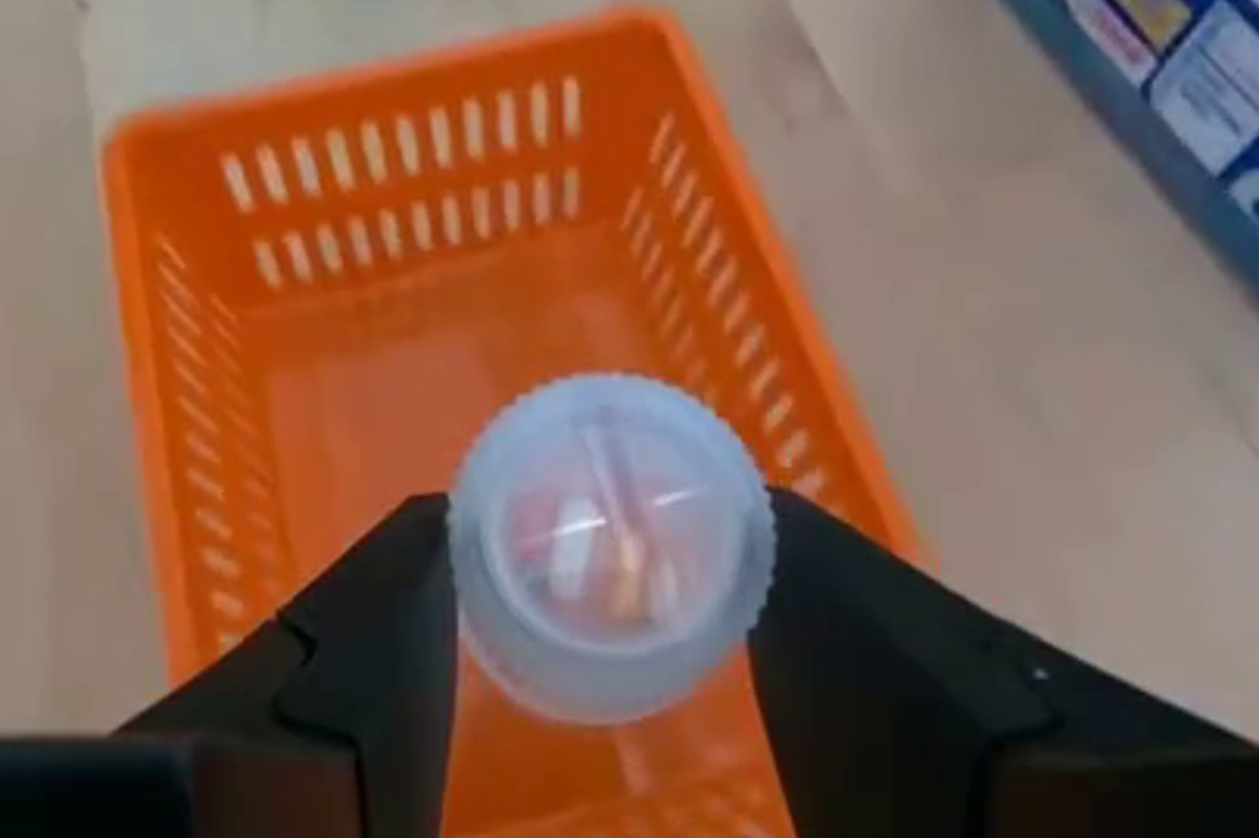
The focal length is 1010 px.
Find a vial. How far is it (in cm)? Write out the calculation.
Pixel: (606, 552)
Edge pixels: (610, 375), (610, 724)
Apparent size = 724 - 375 = 349 px
Actual size: about 3.1 cm
Distance from the camera = focal length * actual size / apparent size = 1010 * 3.1 / 349 = 9.0 cm
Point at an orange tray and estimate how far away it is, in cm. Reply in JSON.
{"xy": [428, 291], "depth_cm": 23.2}
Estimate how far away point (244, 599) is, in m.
0.170
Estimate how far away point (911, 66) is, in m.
0.261
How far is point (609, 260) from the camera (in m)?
0.234
